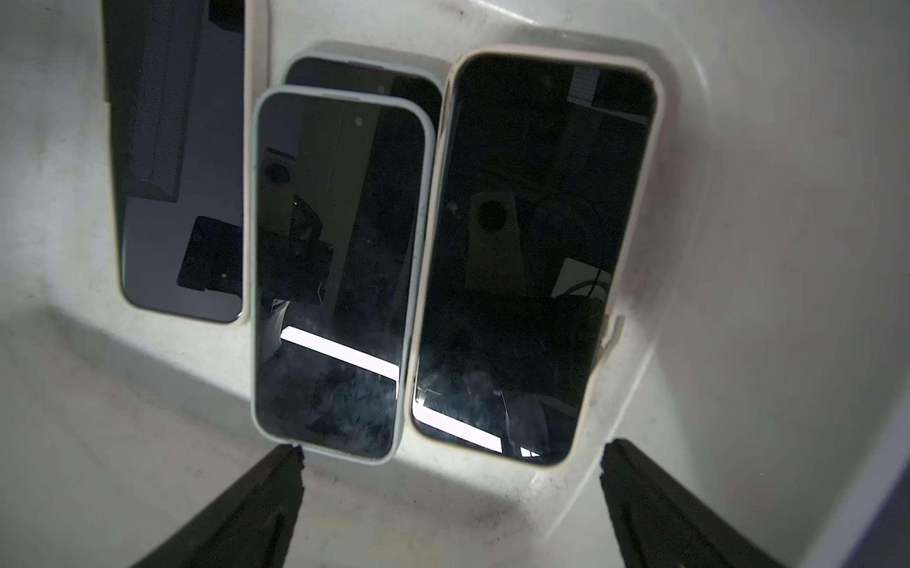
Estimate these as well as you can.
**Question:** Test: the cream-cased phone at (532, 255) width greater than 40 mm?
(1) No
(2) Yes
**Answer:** 2

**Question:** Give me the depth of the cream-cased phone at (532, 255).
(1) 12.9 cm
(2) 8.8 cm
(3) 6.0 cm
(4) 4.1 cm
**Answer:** 1

